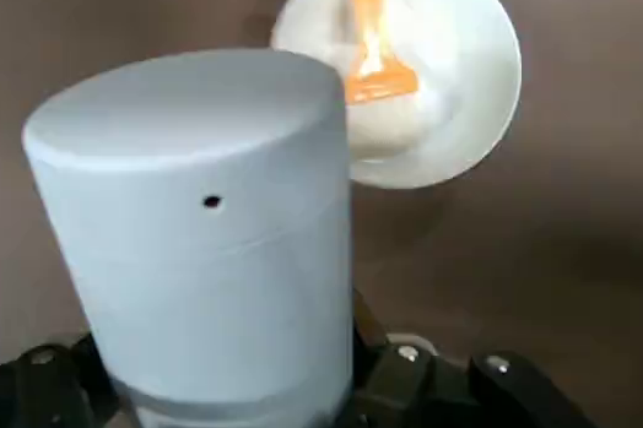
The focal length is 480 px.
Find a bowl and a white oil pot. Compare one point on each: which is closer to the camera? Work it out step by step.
Bowl: at (437, 75), depth ≈ 23.9 cm
White oil pot: at (207, 226), depth ≈ 6.9 cm
Compare the depths: 6.9 < 23.9
Answer: white oil pot
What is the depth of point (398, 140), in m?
0.23
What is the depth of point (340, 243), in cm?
8.8
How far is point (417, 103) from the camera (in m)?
0.24
